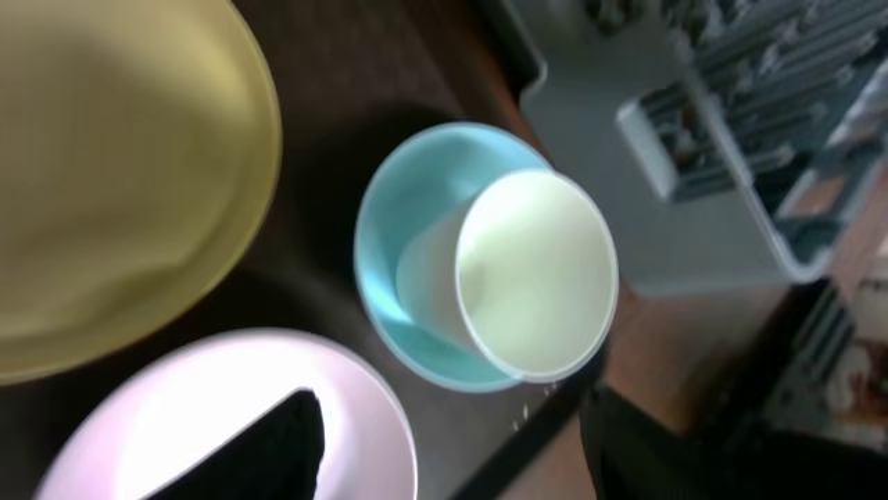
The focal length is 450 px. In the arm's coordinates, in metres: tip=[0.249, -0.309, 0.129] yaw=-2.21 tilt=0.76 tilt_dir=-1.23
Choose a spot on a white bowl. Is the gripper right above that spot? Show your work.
White bowl: at (196, 397)
Where the gripper would land: (335, 369)
Offset right in the image ≈ -0.047 m
Offset up in the image ≈ -0.012 m
Image right, in the arm's axes = (cos(yaw), sin(yaw)) = (cos(-2.21), sin(-2.21)) = (-0.597, -0.803)
Image up, in the arm's axes = (-sin(yaw), cos(yaw)) = (0.803, -0.597)
Move = offset right * image right + offset up * image up = -0.047 * (-0.597, -0.803) + (-0.012) * (0.803, -0.597) = (0.018, 0.045) m
Target = tip + move = (0.249, -0.309) + (0.018, 0.045) = (0.267, -0.264) m
Distance to move = sqrt(0.018^2 + 0.045^2) = 0.048 m
Lined up (within 0.02 m)? 0.048 >= 0.02, so no
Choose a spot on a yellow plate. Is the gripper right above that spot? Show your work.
Yellow plate: at (140, 118)
Where the gripper would land: (335, 369)
Offset right in the image ≈ -0.077 m
Offset up in the image ≈ 0.101 m
Image right, in the arm's axes = (cos(yaw), sin(yaw)) = (cos(-2.21), sin(-2.21)) = (-0.597, -0.803)
Image up, in the arm's axes = (-sin(yaw), cos(yaw)) = (0.803, -0.597)
Move = offset right * image right + offset up * image up = -0.077 * (-0.597, -0.803) + 0.101 * (0.803, -0.597) = (0.127, 0.002) m
Target = tip + move = (0.249, -0.309) + (0.127, 0.002) = (0.376, -0.307) m
Distance to move = sqrt(0.127^2 + 0.002^2) = 0.127 m
Lined up (within 0.02 m)? 0.127 >= 0.02, so no
